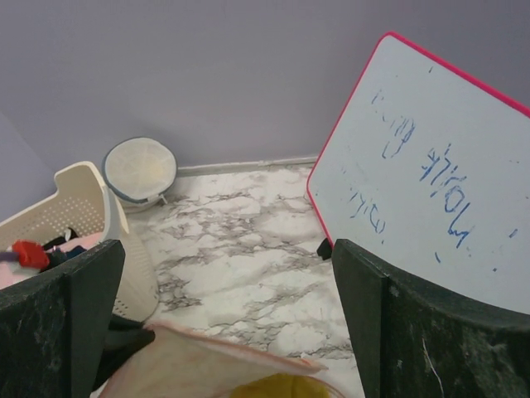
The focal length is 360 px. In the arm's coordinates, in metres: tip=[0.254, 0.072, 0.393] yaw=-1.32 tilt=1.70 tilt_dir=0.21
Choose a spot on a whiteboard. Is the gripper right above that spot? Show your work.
Whiteboard: pixel (450, 186)
Spot straight below the gripper: below the image
Gap right in the image ≈ 0.180 m
Gap up in the image ≈ 0.187 m
Image right, in the arm's axes = (cos(yaw), sin(yaw)) = (cos(-1.32), sin(-1.32)) = (0.248, -0.969)
Image up, in the arm's axes = (-sin(yaw), cos(yaw)) = (0.969, 0.248)
Move = gap right × image right + gap up × image up = 0.180 × (0.248, -0.969) + 0.187 × (0.969, 0.248) = (0.226, -0.128) m
New position = tip + move = (0.254, 0.072) + (0.226, -0.128) = (0.480, -0.056) m
Distance to move = √(0.226² + (-0.128)²) = 0.260 m
Lined up (within 0.02 m)? 0.260 ≥ 0.02, so no
